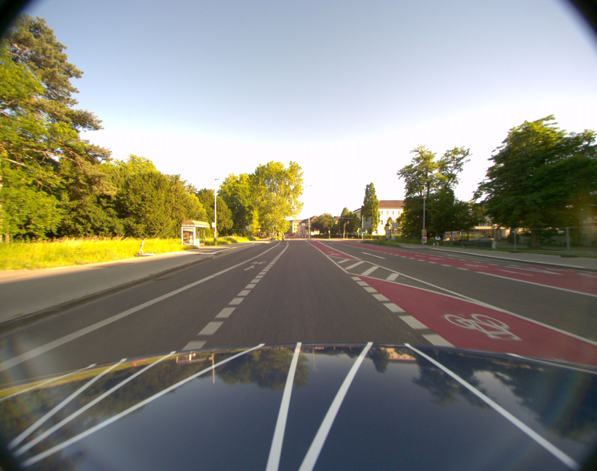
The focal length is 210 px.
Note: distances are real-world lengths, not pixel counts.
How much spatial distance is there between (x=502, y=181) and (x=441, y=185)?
14845mm

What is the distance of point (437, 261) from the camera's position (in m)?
12.9

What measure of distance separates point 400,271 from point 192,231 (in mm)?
20174

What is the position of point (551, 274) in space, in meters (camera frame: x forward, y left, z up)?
(9.12, -10.97, -1.59)

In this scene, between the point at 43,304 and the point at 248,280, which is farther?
the point at 248,280

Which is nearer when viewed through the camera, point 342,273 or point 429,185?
point 342,273

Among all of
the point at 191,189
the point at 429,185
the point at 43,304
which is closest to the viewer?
the point at 43,304

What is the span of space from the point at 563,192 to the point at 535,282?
23833mm

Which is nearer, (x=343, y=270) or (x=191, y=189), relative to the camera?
(x=343, y=270)

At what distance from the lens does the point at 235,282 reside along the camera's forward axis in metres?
7.52

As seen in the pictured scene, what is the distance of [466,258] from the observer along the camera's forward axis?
15154 mm

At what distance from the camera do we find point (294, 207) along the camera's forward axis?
75.5 metres

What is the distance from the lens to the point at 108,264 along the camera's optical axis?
36.3 ft

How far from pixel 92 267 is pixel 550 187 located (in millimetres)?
38750

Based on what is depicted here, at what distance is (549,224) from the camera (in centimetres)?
2372

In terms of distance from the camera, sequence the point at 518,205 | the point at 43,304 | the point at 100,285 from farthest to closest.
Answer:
the point at 518,205 → the point at 100,285 → the point at 43,304

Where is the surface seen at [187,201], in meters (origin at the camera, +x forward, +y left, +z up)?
(51.59, 27.68, 8.85)

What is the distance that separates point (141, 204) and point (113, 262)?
129ft

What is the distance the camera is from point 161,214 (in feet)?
148

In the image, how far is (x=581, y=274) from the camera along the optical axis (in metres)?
9.50

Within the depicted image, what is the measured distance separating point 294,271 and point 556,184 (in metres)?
30.2

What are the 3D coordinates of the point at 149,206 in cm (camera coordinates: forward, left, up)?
(4402, 3144, 664)

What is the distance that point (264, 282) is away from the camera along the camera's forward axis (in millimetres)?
7372
